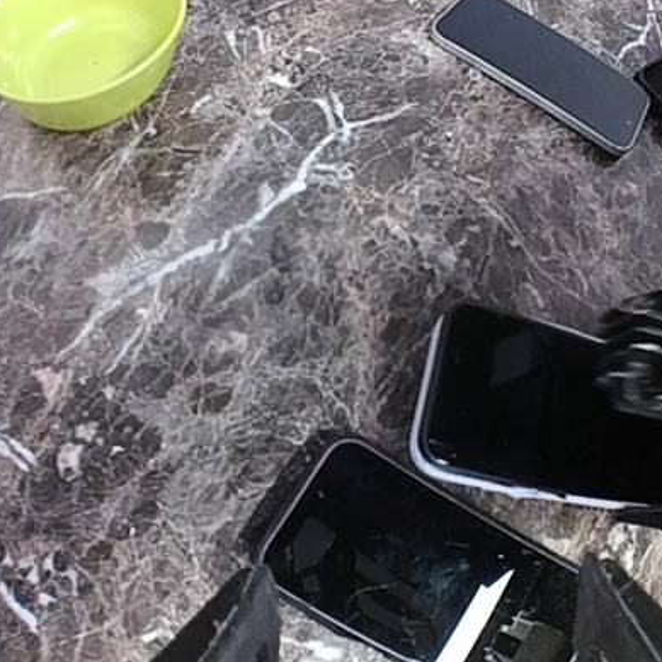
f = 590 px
Seen from the wrist camera, should the robot steer its gripper left or right to approach the phone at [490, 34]?
=> Right
Would the phone mostly fit inside a crop of the image's left half?
=> No
